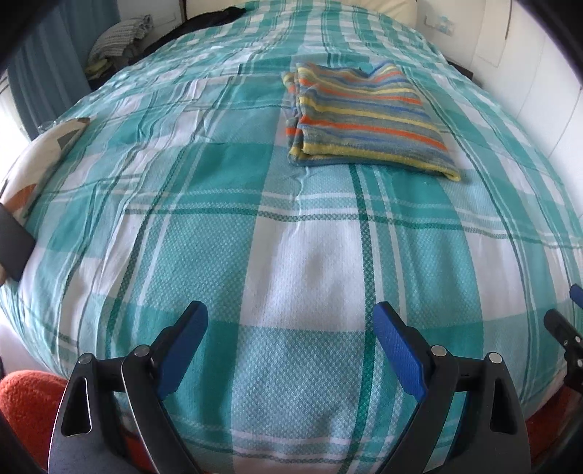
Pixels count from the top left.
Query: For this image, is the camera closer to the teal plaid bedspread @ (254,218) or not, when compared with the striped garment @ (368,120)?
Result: yes
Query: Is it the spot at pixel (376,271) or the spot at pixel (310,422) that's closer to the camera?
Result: spot at pixel (310,422)
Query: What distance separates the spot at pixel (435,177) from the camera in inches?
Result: 7
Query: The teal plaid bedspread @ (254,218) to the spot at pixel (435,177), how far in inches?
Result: 7
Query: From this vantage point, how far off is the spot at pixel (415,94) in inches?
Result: 9
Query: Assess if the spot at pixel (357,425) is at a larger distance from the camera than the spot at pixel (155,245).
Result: no
